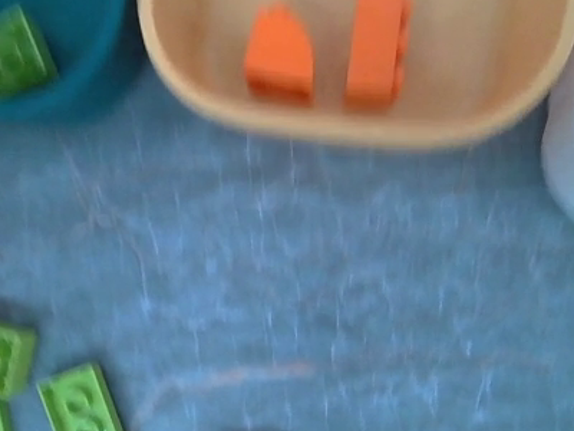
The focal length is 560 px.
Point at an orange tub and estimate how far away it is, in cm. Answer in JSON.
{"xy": [497, 12], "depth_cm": 25.6}
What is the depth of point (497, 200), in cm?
26.4
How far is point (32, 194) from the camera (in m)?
0.298
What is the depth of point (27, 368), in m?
0.292
